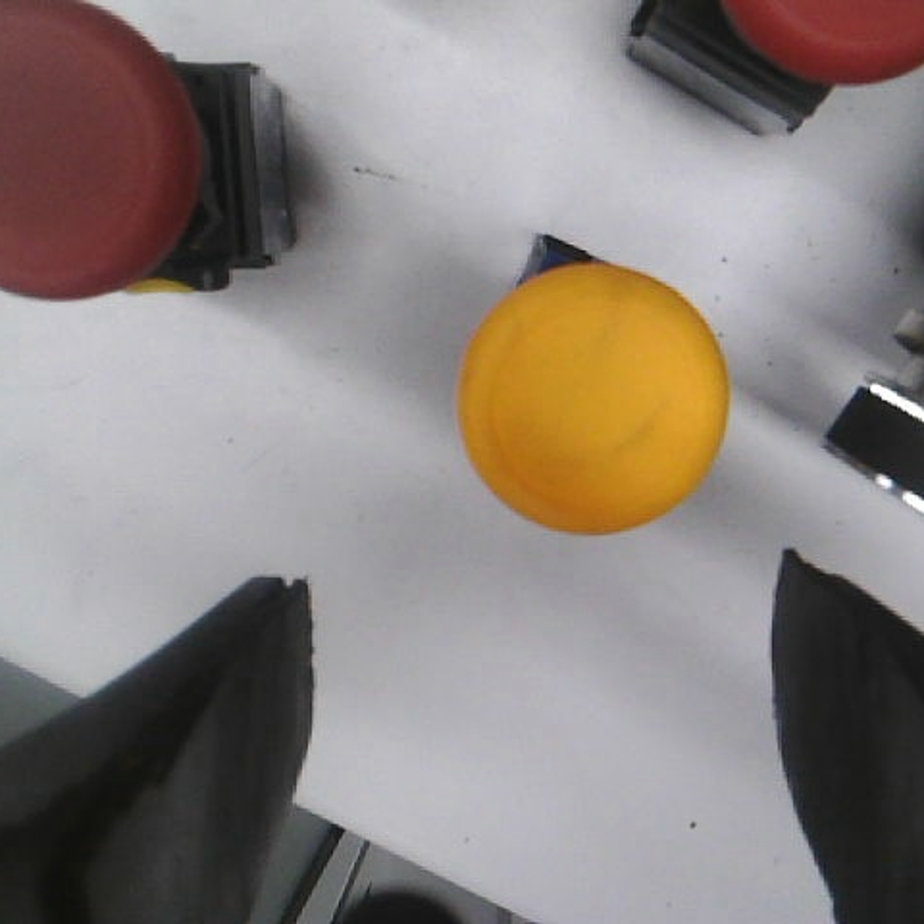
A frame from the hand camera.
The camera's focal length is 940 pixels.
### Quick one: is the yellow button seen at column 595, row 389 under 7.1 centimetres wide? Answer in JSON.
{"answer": true}

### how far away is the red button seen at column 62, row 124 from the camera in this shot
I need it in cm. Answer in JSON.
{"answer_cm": 11.9}

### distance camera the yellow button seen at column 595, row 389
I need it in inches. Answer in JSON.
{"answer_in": 5.0}

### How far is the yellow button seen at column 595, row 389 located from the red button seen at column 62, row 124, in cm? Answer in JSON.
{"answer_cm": 7.5}

